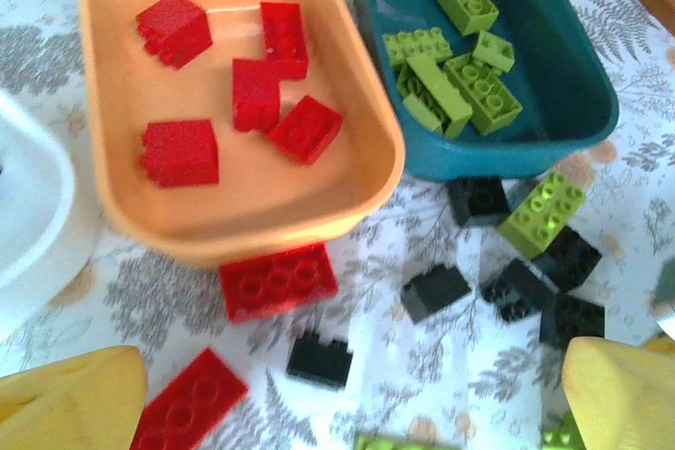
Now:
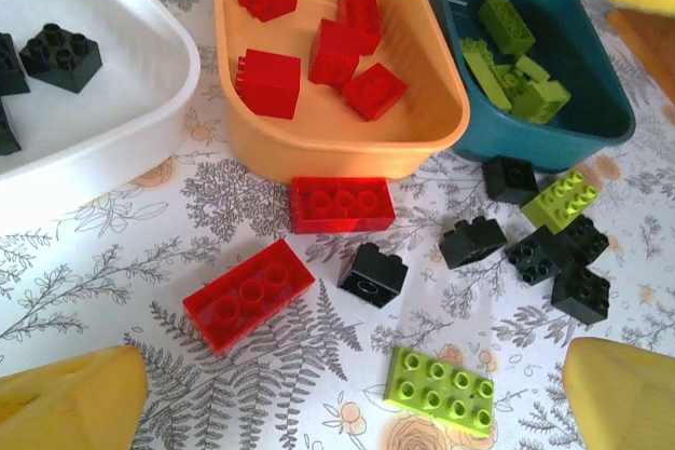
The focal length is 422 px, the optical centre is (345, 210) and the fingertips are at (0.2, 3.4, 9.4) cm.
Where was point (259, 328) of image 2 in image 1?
[202, 446]
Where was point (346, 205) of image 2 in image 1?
[282, 285]
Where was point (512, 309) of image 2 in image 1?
[492, 355]
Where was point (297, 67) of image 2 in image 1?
[209, 130]
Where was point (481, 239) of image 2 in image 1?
[437, 297]
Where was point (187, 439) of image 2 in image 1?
out of view
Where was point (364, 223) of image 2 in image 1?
[305, 300]
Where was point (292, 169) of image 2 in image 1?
[217, 259]
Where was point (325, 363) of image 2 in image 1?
out of view
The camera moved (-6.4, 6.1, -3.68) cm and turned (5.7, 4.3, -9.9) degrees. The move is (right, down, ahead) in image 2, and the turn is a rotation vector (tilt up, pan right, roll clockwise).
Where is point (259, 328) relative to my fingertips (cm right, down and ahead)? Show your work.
Match in image 1: (202, 446)
Lens distortion: small
With the camera's turn undone = (202, 446) rotated by (-5.7, -4.3, 9.9) degrees = (109, 479)
Shift in y = 479 − 328 = 151 px
Pixels from centre = 479 − 210 = 269 px
Depth = (focal length × move down − pixels from centre × move ahead) ÷ shift = (422 × 6.1 − 269 × (-3.68)) ÷ 151 = (2574.2 − (-989.92)) ÷ 151 = 3564.12 ÷ 151 = 23.6 cm
Right of the camera = (x − centre x) × depth ÷ focal length = (259 − 345) × 23.6 ÷ 422 = -4.8 cm
Down from the camera = (y − centre y) × depth ÷ focal length = (328 − 210) × 23.6 ÷ 422 = 6.6 cm
Offset = (right, down, depth) − fingertips = (-4.8, 6.6, 23.6) − (0.2, 3.4, 9.4) = (-5.0, 3.2, 14.2) cm
Would closing now pinch that exact spot? no
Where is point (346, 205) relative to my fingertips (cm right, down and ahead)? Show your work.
Match in image 1: (282, 285)
Lens distortion: small
With the camera's turn undone = (282, 285) rotated by (-5.7, -4.3, 9.9) degrees = (231, 315)
Shift in x = 231 − 346 = -115 px
Pixels from centre = 231 − 345 = -114 px
Depth = (focal length × move right − pixels from centre × move ahead) ÷ shift = (422 × (-6.4) − (-114) × (-3.68)) ÷ (-115) = (-2700.8 − 419.52) ÷ (-115) = -3120.32 ÷ (-115) = 27.1 cm
Right of the camera = (x − centre x) × depth ÷ focal length = (346 − 345) × 27.1 ÷ 422 = 0.1 cm
Down from the camera = (y − centre y) × depth ÷ focal length = (205 − 210) × 27.1 ÷ 422 = -0.3 cm
Offset = (right, down, depth) − fingertips = (0.1, -0.3, 27.1) − (0.2, 3.4, 9.4) = (-0.1, -3.7, 17.7) cm
Would closing now pinch that exact spot? no
